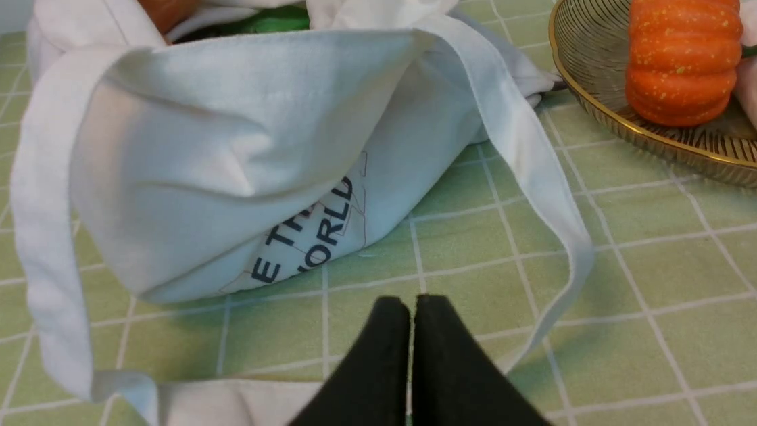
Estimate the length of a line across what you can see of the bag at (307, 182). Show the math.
True size: about 19.5 cm
Edges: (11, 182), (566, 182)
Size in pixels = 566 - 11 = 555 px
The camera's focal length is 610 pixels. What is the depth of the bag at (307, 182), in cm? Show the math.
Depth = focal length * true size / size in pixels = 610 * 19.5 / 555 = 21.4 cm
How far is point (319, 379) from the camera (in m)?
0.26
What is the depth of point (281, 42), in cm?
21.3
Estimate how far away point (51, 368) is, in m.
0.21
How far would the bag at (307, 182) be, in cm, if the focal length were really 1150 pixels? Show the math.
Depth = focal length * true size / size in pixels = 1150 * 19.5 / 555 = 40.4 cm
